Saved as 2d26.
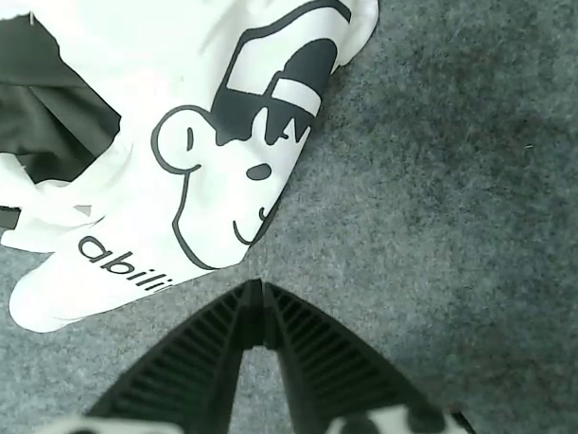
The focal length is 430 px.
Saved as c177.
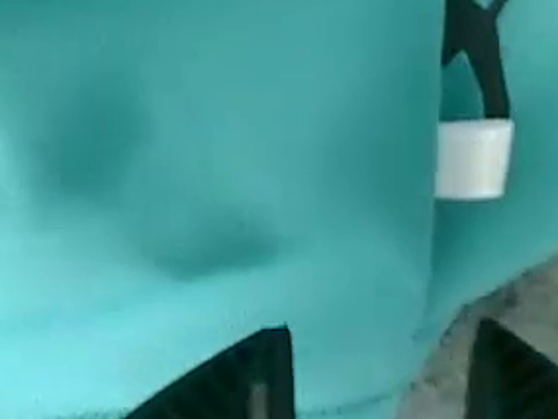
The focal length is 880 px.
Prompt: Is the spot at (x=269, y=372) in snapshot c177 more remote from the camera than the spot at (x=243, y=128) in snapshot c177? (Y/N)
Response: N

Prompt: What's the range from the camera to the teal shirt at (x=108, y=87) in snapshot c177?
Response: 14cm

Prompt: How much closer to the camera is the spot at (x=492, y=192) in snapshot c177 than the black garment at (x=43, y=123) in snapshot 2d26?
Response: 5cm

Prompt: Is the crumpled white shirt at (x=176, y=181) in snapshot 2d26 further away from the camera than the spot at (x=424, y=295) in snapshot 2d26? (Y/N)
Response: N

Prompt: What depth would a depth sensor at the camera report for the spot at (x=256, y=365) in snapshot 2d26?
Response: 25cm

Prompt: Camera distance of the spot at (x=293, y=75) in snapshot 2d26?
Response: 17cm

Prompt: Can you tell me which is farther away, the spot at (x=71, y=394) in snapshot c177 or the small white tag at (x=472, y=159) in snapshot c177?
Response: the spot at (x=71, y=394) in snapshot c177

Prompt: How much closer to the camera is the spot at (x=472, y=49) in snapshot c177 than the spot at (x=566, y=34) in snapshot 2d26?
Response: 7cm

